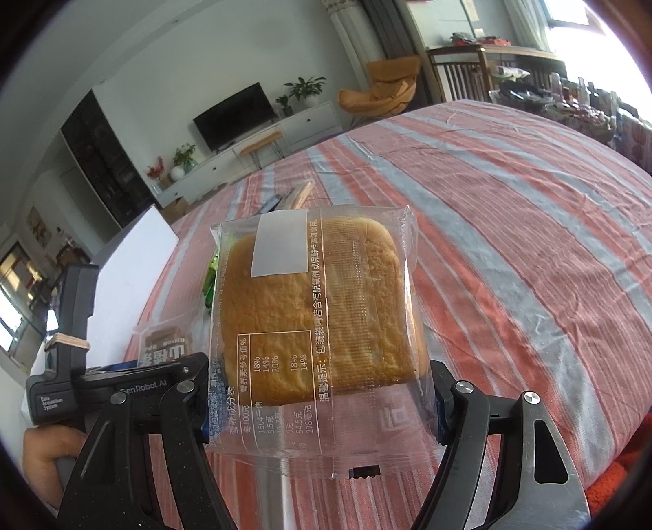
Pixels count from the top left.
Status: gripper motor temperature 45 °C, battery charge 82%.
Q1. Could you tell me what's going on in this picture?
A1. A black gripper is at a packaged golden-brown bread or cake over a striped bedspread, in a room with a TV, plants and a tan armchair.

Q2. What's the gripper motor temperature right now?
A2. 45 °C

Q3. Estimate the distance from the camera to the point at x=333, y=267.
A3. 9.9cm

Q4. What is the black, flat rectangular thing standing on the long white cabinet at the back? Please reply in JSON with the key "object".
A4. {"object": "television"}

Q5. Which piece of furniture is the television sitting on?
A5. A long white cabinet

